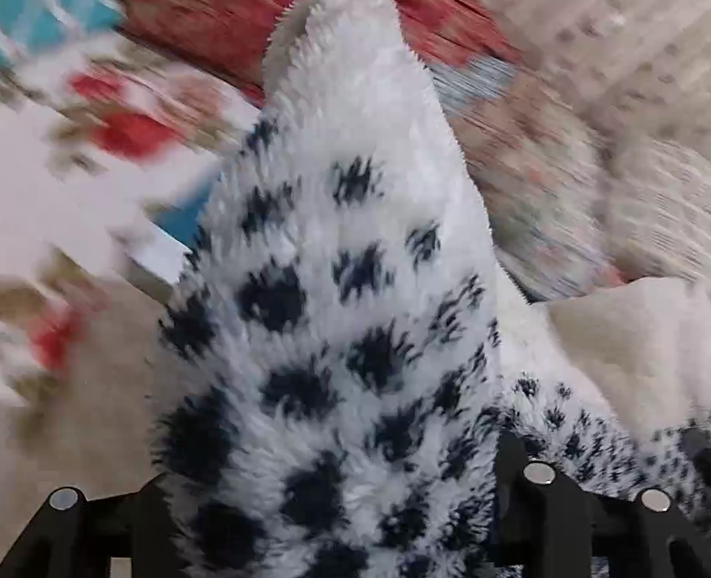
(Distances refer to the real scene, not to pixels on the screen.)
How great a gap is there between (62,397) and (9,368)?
0.044 metres

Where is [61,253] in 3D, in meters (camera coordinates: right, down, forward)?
(-0.224, -0.028, 0.255)

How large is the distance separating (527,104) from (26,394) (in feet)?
2.923

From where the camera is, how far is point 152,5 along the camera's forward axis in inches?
15.06

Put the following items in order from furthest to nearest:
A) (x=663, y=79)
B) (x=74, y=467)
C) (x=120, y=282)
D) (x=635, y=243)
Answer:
(x=663, y=79) > (x=635, y=243) > (x=120, y=282) > (x=74, y=467)

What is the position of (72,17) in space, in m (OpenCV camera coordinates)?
(-0.357, -0.343, 0.341)

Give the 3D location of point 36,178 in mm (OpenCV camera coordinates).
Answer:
(-276, -97, 268)

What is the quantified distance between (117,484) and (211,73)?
475mm

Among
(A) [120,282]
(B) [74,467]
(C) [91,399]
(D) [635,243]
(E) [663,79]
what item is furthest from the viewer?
(E) [663,79]

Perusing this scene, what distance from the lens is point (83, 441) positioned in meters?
0.200

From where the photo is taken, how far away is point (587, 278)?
56.9 cm

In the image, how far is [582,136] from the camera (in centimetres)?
82.3

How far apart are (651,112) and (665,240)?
522 millimetres

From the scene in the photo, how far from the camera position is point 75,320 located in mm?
238

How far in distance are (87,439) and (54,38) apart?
0.466 metres

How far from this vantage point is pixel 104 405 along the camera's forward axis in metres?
0.221

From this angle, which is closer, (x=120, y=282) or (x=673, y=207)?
(x=120, y=282)

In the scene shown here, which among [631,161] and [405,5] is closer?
[405,5]

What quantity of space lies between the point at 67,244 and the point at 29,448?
0.519 ft

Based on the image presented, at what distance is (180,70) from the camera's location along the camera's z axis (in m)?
0.438

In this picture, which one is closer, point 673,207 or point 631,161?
point 673,207

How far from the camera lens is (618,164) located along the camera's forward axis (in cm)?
80.1

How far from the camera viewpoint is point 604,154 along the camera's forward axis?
2.819ft
